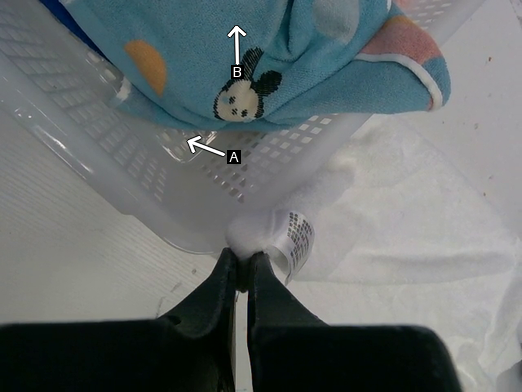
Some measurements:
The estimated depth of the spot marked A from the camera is 280 millimeters.
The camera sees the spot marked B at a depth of 209 millimeters.
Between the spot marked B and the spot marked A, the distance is 106 millimeters.
